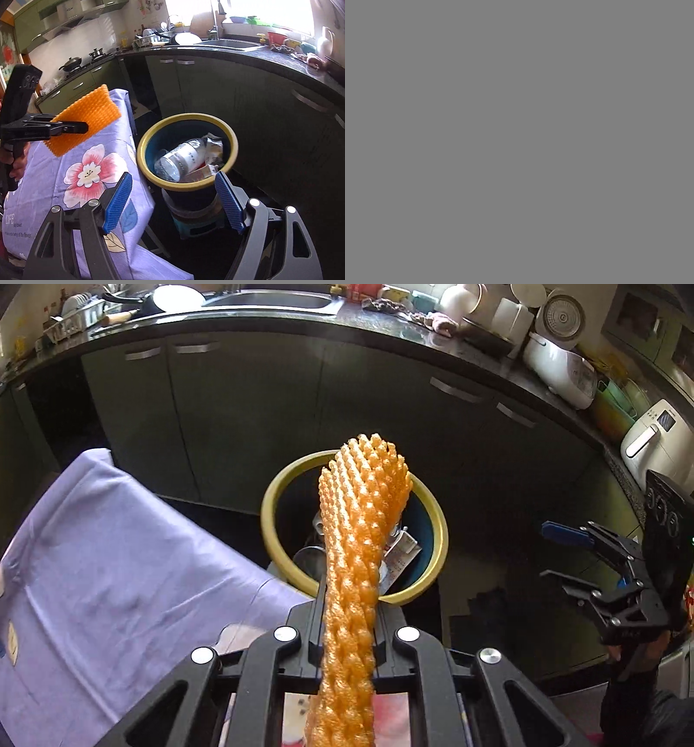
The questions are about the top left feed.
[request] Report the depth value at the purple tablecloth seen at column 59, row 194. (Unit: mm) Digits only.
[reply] 216
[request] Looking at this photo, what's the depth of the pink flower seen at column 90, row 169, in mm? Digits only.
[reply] 257
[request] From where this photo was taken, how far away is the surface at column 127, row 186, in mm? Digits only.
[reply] 106
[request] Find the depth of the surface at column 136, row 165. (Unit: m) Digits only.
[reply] 0.301
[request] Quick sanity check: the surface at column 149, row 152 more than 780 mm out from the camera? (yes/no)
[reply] no
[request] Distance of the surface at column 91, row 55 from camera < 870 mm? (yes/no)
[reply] no
